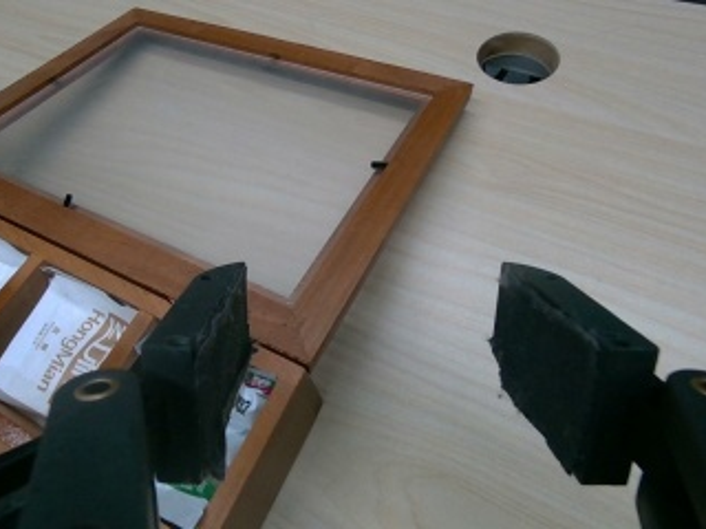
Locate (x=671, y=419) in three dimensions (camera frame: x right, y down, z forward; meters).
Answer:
(0.042, 0.021, 0.065)

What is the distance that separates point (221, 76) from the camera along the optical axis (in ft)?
1.056

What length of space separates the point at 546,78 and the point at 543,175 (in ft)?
0.259

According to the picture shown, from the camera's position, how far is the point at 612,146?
26.8 cm

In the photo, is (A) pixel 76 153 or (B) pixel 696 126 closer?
(B) pixel 696 126

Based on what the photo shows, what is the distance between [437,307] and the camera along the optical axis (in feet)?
0.756

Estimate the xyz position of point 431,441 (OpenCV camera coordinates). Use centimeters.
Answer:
(3.2, 7.4, 20.2)

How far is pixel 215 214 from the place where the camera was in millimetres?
266

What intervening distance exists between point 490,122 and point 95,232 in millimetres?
220

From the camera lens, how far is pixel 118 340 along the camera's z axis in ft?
0.579

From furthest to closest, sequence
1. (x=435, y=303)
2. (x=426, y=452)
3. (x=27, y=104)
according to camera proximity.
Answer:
(x=27, y=104)
(x=435, y=303)
(x=426, y=452)

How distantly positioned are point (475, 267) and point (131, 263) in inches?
6.24

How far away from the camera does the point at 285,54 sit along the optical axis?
0.308m

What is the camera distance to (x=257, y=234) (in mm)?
257

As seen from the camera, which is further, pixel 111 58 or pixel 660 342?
pixel 111 58

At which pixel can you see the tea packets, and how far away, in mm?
[62, 336], 190 mm

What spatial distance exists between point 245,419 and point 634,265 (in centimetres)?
19.1

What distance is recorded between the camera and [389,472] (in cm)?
19.7
